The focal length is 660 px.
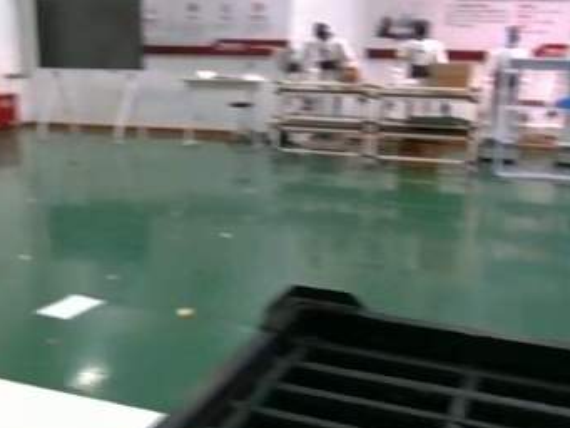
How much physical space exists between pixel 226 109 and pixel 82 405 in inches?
271.69

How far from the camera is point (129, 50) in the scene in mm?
7708

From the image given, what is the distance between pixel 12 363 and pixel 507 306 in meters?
2.103

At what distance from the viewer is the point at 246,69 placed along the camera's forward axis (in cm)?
746.6

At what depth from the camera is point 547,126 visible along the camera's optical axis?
20.089 feet

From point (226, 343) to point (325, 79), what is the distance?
14.511 feet

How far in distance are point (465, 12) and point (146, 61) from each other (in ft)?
12.011

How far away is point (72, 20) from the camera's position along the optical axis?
7806 millimetres

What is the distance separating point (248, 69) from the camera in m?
7.460

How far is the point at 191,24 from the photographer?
24.892ft

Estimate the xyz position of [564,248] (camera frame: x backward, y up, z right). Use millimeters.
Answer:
(-3865, -204, 1649)

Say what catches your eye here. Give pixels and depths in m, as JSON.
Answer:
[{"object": "black container", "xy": [326, 316], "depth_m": 0.565}]

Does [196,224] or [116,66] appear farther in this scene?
[116,66]

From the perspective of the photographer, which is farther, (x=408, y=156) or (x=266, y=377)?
(x=408, y=156)

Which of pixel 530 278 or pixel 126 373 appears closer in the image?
pixel 126 373

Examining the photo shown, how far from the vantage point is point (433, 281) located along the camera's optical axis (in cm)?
329.5

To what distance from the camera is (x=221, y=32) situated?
7.482 meters

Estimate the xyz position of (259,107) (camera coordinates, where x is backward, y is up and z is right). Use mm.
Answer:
(-7406, 1183, -281)
